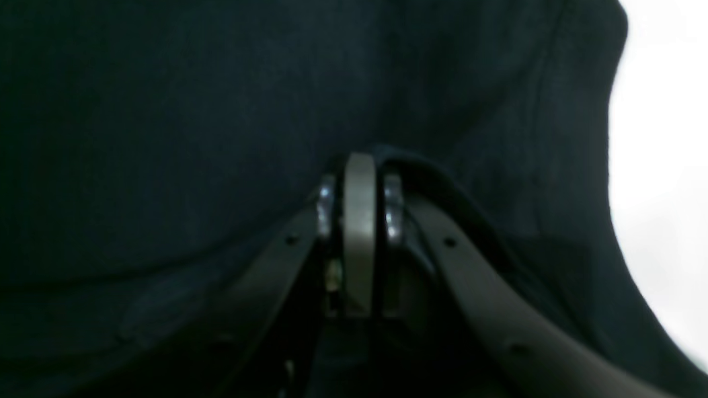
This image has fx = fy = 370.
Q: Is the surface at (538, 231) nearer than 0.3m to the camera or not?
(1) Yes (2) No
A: 1
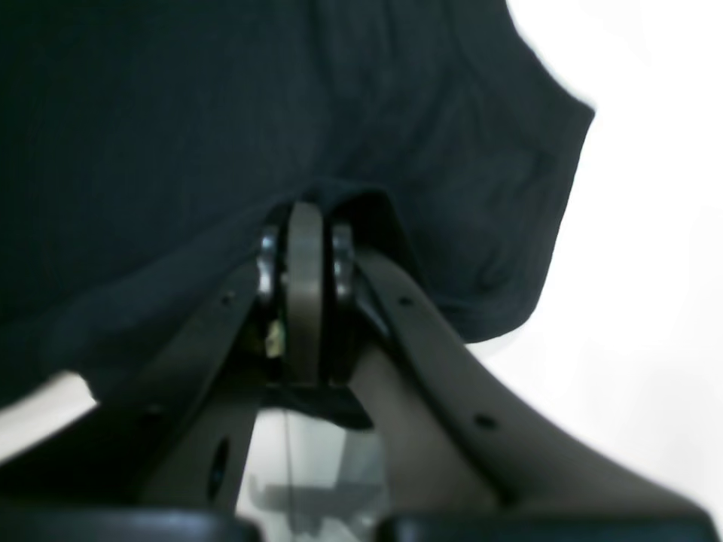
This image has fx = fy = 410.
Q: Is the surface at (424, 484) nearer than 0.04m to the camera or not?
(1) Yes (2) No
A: 2
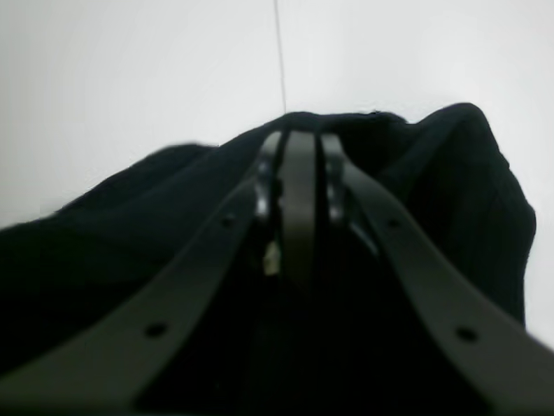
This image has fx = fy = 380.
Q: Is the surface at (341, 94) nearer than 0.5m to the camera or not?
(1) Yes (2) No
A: 1
